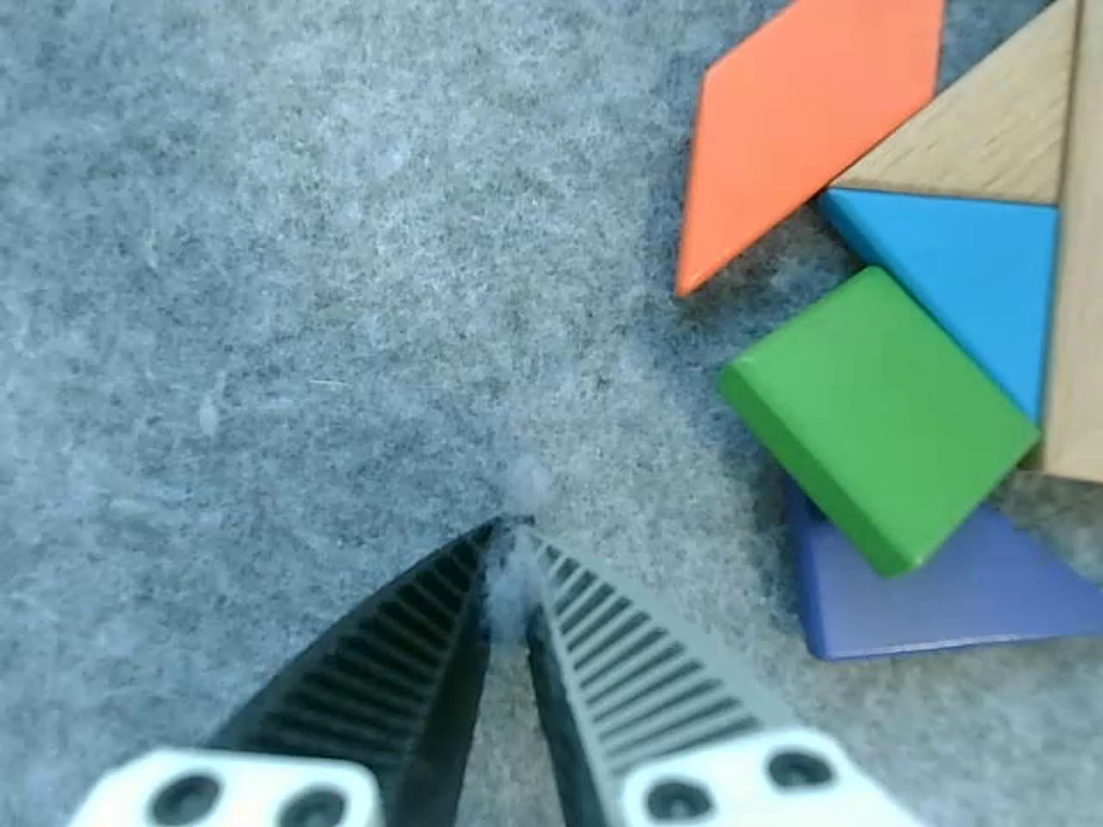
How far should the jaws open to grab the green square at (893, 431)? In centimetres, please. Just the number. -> 3.6
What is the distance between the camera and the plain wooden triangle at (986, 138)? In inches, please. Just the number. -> 4.9
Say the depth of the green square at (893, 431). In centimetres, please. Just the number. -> 11.1
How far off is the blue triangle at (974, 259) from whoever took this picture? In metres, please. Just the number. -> 0.119
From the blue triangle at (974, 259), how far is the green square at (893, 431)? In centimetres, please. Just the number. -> 3.2
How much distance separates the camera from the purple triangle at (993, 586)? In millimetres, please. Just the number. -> 115
